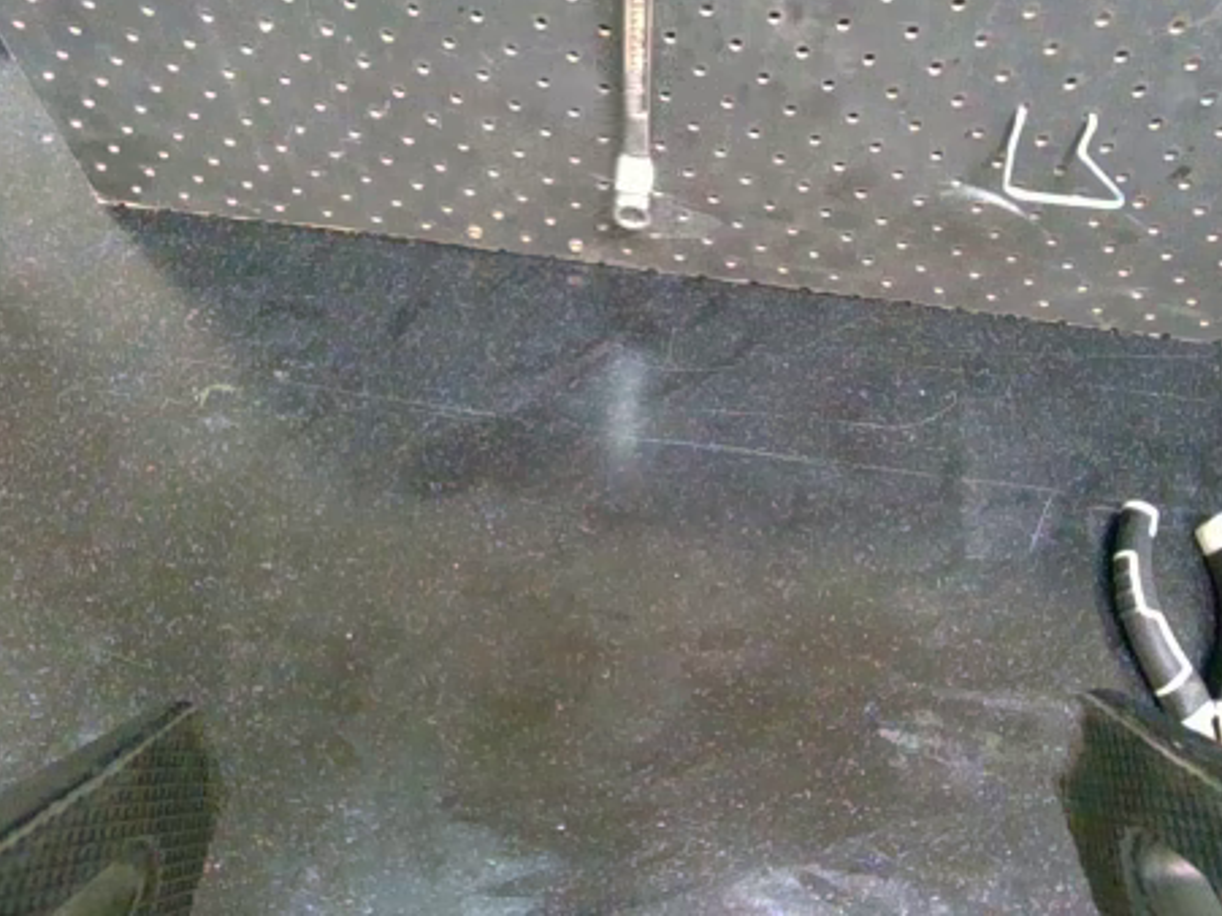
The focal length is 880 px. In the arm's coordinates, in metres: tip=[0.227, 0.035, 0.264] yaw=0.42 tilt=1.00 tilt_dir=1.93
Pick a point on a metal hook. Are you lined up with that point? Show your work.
Metal hook: at (1020, 193)
Where the gripper would land, going straight down: (588, 884)
Gap right in the image ≈ 0.169 m
Gap up in the image ≈ 0.265 m
Image right, in the arm's axes = (cos(yaw), sin(yaw)) = (cos(0.42), sin(0.42)) = (0.913, 0.408)
Image up, in the arm's axes = (-sin(yaw), cos(yaw)) = (-0.408, 0.913)
Move = gap right × image right + gap up × image up = 0.169 × (0.913, 0.408) + 0.265 × (-0.408, 0.913) = (0.046, 0.311) m
New position = tip + move = (0.227, 0.035) + (0.046, 0.311) = (0.273, 0.346) m
Length of the move = √(0.046² + 0.311²) = 0.314 m
Lined up (within 0.02 m)? 0.314 ≥ 0.02, so no
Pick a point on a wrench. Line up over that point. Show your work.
Wrench: at (632, 172)
Where the gripper would land, going straight down: (588, 884)
Gap right in the image ≈ 0.003 m
Gap up in the image ≈ 0.267 m
Image right, in the arm's axes = (cos(yaw), sin(yaw)) = (cos(0.42), sin(0.42)) = (0.913, 0.408)
Image up, in the arm's axes = (-sin(yaw), cos(yaw)) = (-0.408, 0.913)
Move = gap right × image right + gap up × image up = 0.003 × (0.913, 0.408) + 0.267 × (-0.408, 0.913) = (-0.106, 0.245) m
New position = tip + move = (0.227, 0.035) + (-0.106, 0.245) = (0.121, 0.280) m
Length of the move = √((-0.106)² + 0.245²) = 0.267 m
Already lined up (within 0.02 m)? 0.267 ≥ 0.02, so no
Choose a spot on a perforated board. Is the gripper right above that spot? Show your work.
Perforated board: at (340, 85)
Where the gripper would land, going straight down: (588, 884)
Gap right in the image ≈ -0.128 m
Gap up in the image ≈ 0.302 m
Image right, in the arm's axes = (cos(yaw), sin(yaw)) = (cos(0.42), sin(0.42)) = (0.913, 0.408)
Image up, in the arm's axes = (-sin(yaw), cos(yaw)) = (-0.408, 0.913)
Move = gap right × image right + gap up × image up = -0.128 × (0.913, 0.408) + 0.302 × (-0.408, 0.913) = (-0.240, 0.224) m
New position = tip + move = (0.227, 0.035) + (-0.240, 0.224) = (-0.013, 0.259) m
Length of the move = √((-0.240)² + 0.224²) = 0.328 m
Lined up (within 0.02 m)? 0.328 ≥ 0.02, so no
